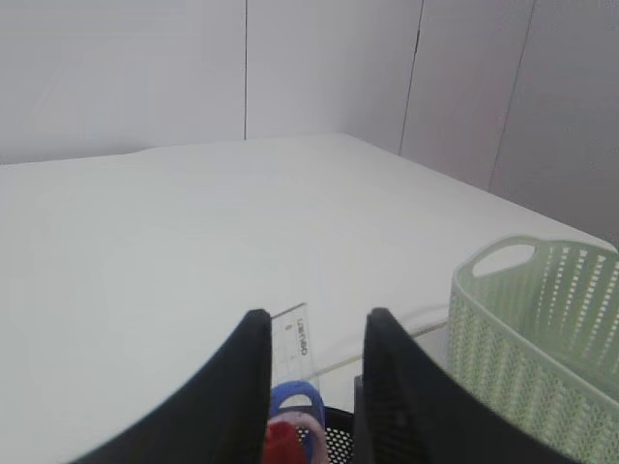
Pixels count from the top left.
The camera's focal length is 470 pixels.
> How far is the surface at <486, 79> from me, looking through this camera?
1.177 m
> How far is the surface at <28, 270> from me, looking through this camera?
0.457 m
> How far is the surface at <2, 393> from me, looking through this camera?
0.317 m
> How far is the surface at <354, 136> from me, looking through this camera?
1.054 m
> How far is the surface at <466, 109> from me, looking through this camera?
1.186 m
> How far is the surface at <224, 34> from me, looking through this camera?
0.823 m
